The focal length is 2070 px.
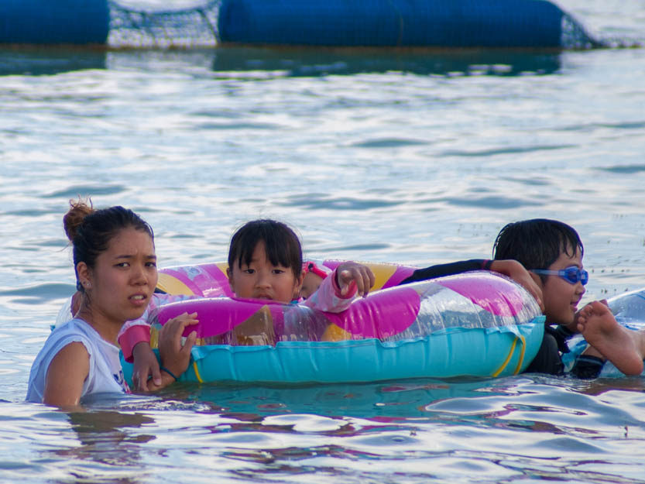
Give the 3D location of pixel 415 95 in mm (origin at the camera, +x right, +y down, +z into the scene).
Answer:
(1222, -1924, 27208)

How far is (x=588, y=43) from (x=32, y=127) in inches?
666

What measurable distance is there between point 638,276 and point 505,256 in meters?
3.08

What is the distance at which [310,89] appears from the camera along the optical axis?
2808 centimetres

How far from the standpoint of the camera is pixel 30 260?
13.3 m

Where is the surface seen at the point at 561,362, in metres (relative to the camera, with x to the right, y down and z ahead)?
(1.03, 0.52, 8.88)

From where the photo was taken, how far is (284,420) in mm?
7328

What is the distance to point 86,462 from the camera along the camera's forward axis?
6.37 meters

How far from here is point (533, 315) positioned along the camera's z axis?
8.61 meters

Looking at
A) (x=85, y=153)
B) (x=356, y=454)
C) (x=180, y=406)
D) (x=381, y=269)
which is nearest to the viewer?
(x=356, y=454)

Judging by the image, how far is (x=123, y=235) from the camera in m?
7.58

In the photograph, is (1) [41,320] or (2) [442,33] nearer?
(1) [41,320]

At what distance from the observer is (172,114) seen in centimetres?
2429

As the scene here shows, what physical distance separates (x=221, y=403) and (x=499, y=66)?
2556cm

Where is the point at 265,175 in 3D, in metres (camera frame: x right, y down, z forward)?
(-0.52, -0.60, 18.61)

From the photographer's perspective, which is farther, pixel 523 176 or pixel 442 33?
pixel 442 33

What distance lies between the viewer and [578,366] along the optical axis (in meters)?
8.69

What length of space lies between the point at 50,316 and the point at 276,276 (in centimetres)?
263

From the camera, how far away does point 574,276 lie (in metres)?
9.04

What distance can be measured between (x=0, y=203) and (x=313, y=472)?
10408 mm

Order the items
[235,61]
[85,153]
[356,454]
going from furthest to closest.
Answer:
1. [235,61]
2. [85,153]
3. [356,454]

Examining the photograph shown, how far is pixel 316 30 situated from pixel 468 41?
115 inches

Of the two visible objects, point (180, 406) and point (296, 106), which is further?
point (296, 106)
